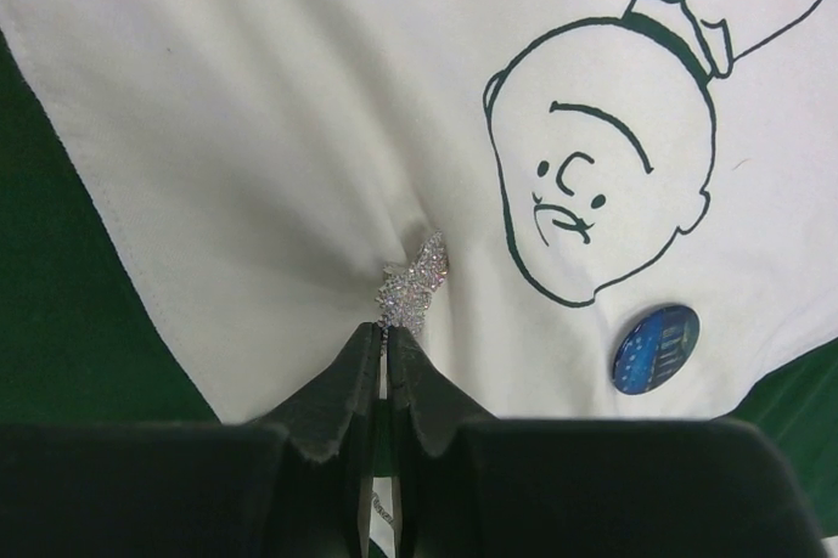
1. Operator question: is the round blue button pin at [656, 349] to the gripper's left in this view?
No.
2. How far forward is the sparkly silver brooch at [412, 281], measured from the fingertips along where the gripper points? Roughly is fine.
2 centimetres.
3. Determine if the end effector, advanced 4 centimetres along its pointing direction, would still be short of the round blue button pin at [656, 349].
No.
